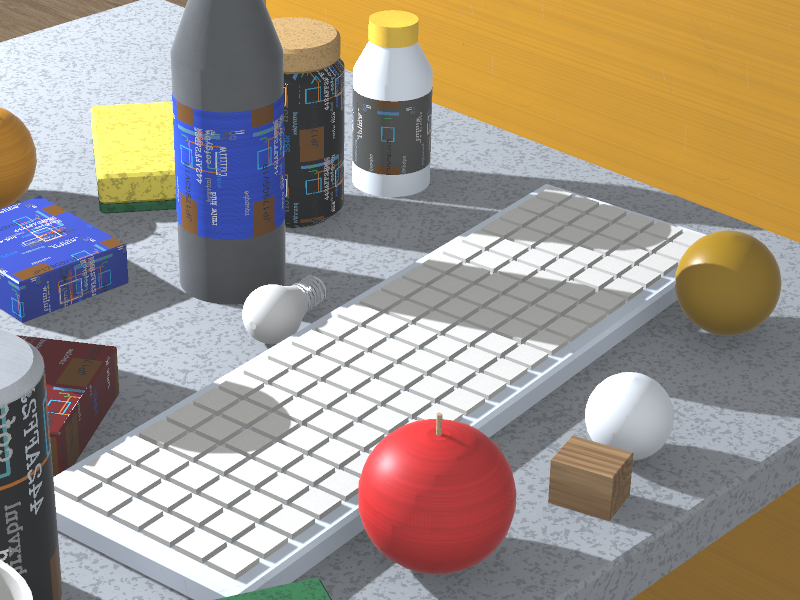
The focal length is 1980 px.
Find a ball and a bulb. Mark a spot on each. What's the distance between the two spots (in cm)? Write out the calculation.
Ball: at (728, 283), depth ≈ 104.1 cm
Bulb: at (281, 308), depth ≈ 104.1 cm
Offset across the image ≈ 23.5 cm
Depth offset = 104.1 − 104.1 = 0.0 cm
Total distance = √(offset across the image² + depth offset²) = √(23.5² + 0.0²) = 23.5 cm
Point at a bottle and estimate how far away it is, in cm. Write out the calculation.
Location: (392, 109)
Edge pixels: (390, 196), (394, 10)
Apparent span = √((394 − 390)² + (196 − 10)²) = 186 px
Real span ≈ 11.4 cm
Depth = focal length × real span / apparent span = 1980 × 11.4 / 186 = 121.4 cm
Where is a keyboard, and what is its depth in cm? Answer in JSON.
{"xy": [360, 377], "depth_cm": 99.7}
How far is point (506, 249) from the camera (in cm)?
112.5
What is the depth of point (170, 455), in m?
0.930
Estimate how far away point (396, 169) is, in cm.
121.5
